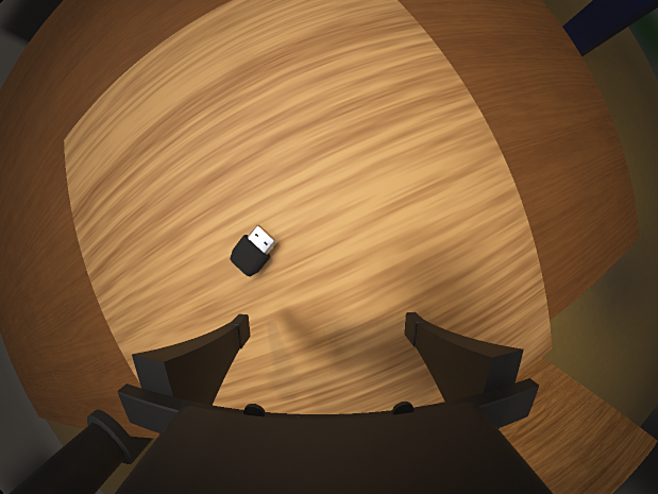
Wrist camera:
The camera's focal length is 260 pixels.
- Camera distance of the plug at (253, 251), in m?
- About 0.158 m.
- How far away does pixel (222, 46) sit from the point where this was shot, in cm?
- The camera is 15.7 cm from pixel (222, 46).
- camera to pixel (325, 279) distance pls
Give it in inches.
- Estimated at 6.6 in.
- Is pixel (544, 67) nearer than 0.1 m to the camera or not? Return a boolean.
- False
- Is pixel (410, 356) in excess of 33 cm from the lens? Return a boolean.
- False
